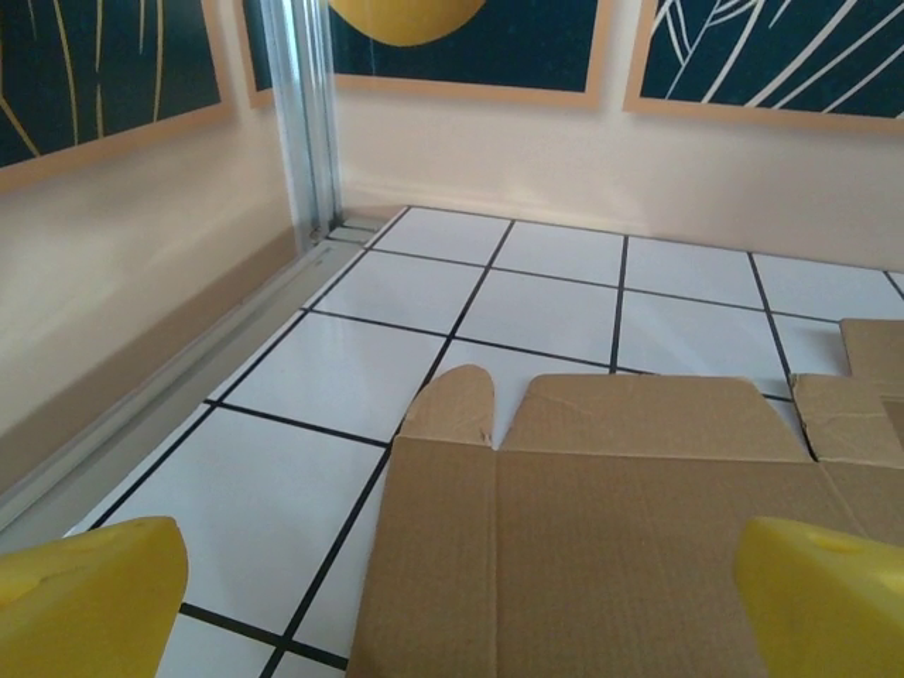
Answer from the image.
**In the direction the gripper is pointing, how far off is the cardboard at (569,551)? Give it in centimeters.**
approximately 9.4 cm

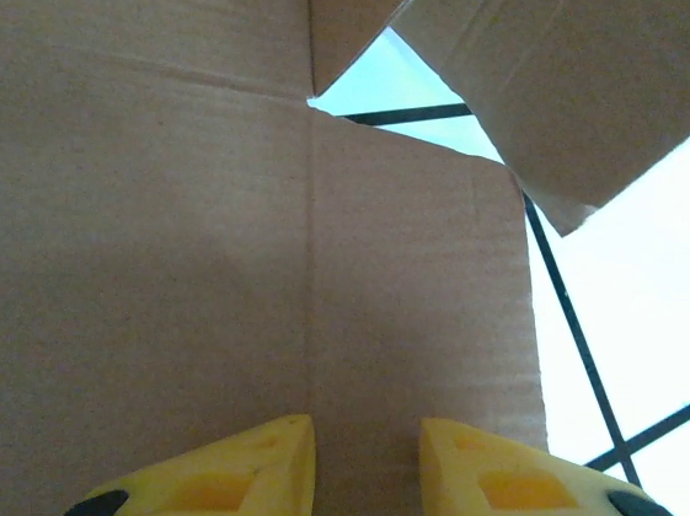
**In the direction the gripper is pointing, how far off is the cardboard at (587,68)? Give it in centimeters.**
approximately 4.0 cm

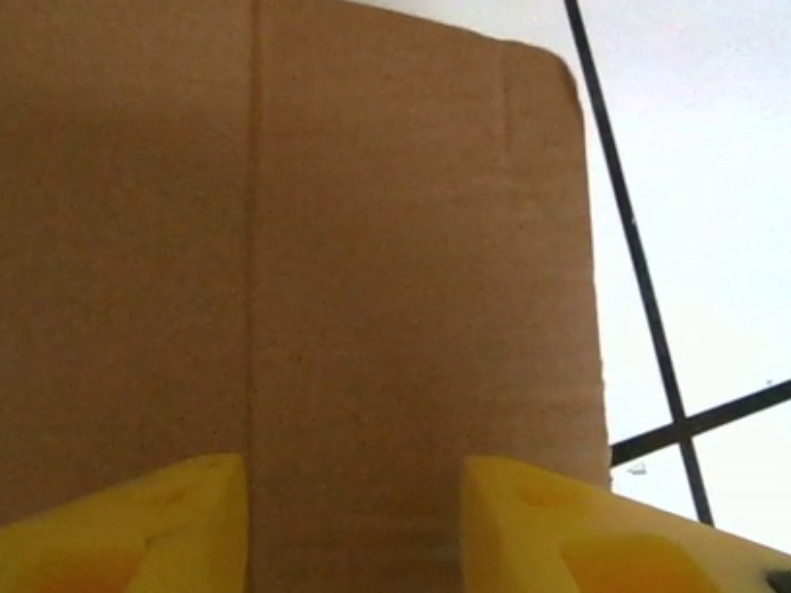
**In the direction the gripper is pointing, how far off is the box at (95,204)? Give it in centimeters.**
approximately 2.4 cm

